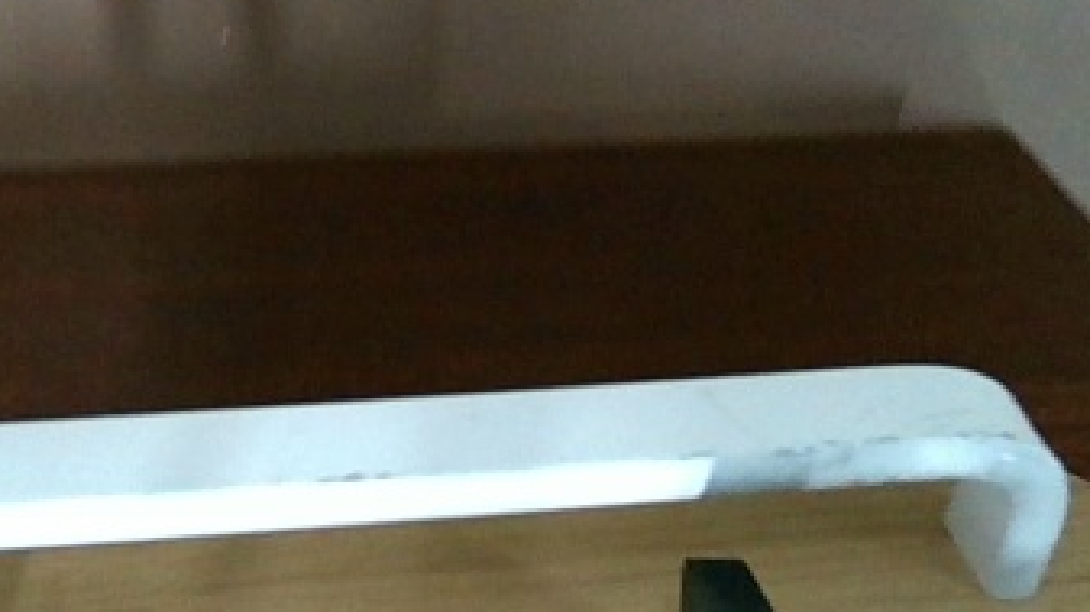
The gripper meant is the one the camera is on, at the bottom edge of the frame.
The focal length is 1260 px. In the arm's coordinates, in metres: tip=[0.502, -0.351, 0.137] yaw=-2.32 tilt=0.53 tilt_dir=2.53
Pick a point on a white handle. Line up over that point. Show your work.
White handle: at (635, 445)
Where the gripper would land: (287, 33)
Error right in the image ≈ 0.040 m
Error up in the image ≈ 0.026 m, ignoring height (the point only appears below the landing spot because of the viewpoint)
Image right, in the arm's axes = (cos(yaw), sin(yaw)) = (cos(-2.32), sin(-2.32)) = (-0.681, -0.732)
Image up, in the arm's axes = (-sin(yaw), cos(yaw)) = (0.732, -0.681)
Move = error right · image right + error up · image up = 0.040 · (-0.681, -0.732) + 0.026 · (0.732, -0.681) = (-0.008, -0.047) m
New position = tip + move = (0.502, -0.351) + (-0.008, -0.047) = (0.494, -0.398) m
Length of the move = √((-0.008)² + (-0.047)²) = 0.048 m
Lined up before moving (within 0.02 m)? 0.048 ≥ 0.02, so no
